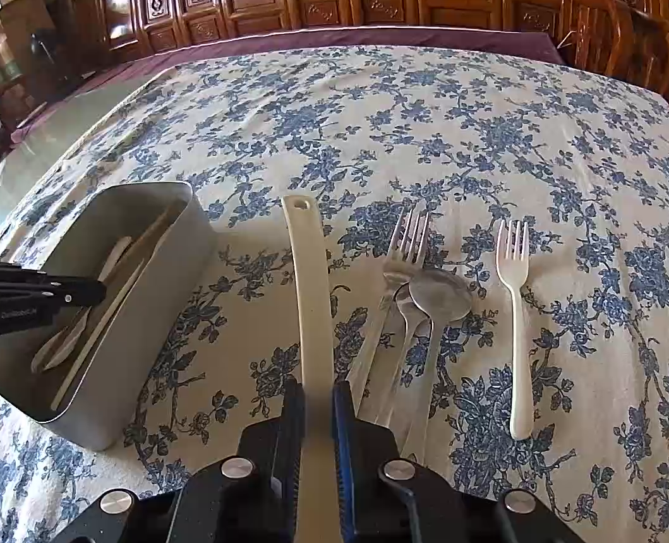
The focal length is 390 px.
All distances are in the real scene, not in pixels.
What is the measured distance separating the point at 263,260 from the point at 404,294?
11.0 centimetres

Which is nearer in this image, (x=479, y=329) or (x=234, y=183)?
(x=479, y=329)

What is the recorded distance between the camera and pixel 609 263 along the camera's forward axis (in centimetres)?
24.7

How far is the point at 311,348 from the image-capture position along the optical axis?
124 millimetres

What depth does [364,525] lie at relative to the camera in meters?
0.065

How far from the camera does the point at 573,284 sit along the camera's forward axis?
243 mm

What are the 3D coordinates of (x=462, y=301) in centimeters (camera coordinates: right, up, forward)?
(8.4, -1.9, 24.7)

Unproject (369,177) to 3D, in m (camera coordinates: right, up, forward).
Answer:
(0.032, 0.085, 0.345)

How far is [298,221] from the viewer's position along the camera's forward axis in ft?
0.459

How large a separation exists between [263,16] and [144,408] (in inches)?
55.14

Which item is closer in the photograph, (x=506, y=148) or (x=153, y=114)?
(x=506, y=148)

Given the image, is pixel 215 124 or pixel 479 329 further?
pixel 215 124

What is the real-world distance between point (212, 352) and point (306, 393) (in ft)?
0.492

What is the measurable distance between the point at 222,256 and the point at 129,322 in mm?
104

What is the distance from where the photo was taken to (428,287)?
258 millimetres

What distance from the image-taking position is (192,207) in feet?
0.889

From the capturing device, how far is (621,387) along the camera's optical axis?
0.188 metres
